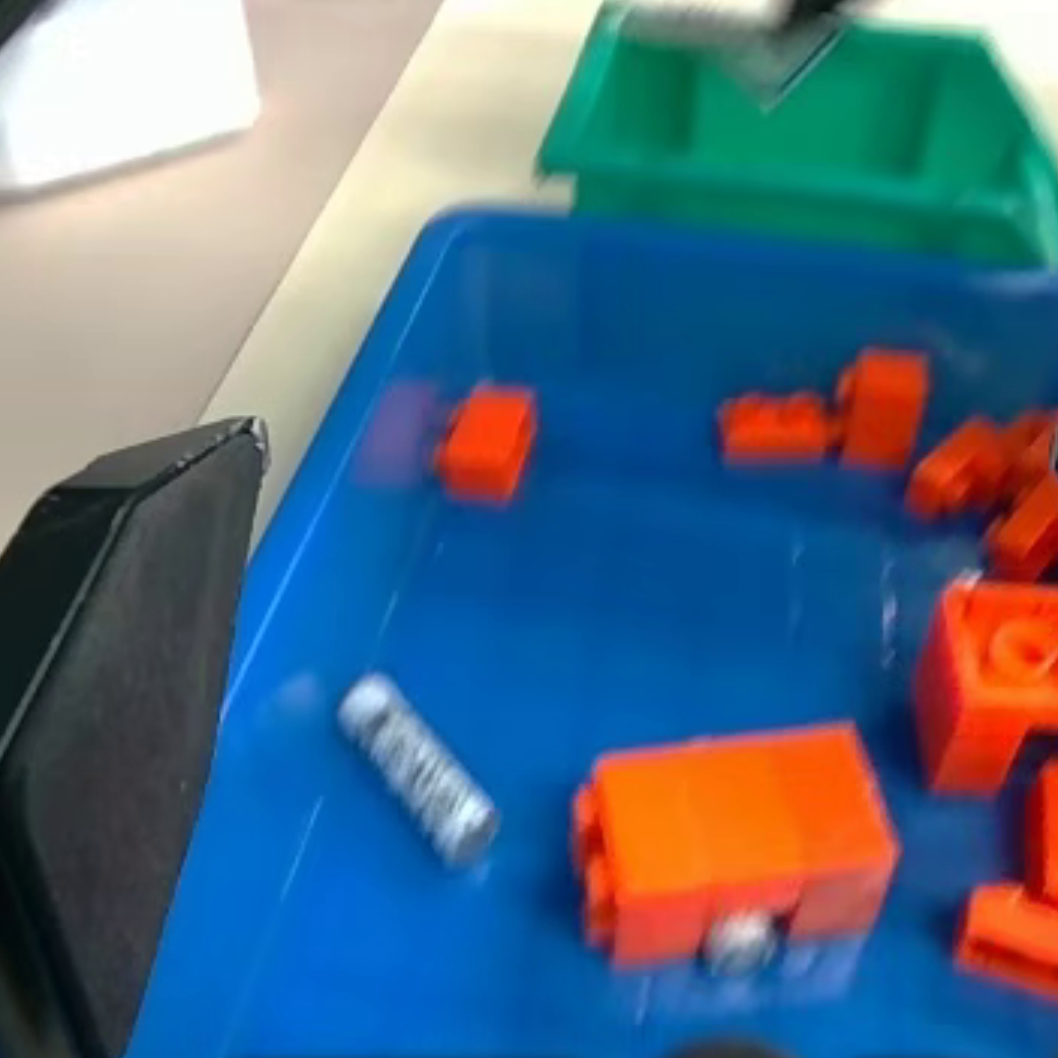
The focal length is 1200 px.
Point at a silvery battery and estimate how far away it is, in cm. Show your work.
Position in the image: (423, 773)
Edge pixels: (355, 686), (483, 850)
Size in the image = √((483 − 355)² + (850 − 686)²) = 208 px
True size ≈ 4.6 cm
Distance = focal length × true size / size in the image = 1200 × 4.6 / 208 = 26.5 cm
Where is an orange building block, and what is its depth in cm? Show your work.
Position in the image: (703, 833)
Edge pixels: (576, 866), (887, 822)
Size in the image = √((887 − 576)² + (866 − 822)²) = 314 px
True size ≈ 6.0 cm
Distance = focal length × true size / size in the image = 1200 × 6.0 / 314 = 22.9 cm
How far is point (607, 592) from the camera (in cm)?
30.5
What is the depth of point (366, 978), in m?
0.23
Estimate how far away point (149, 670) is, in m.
0.08
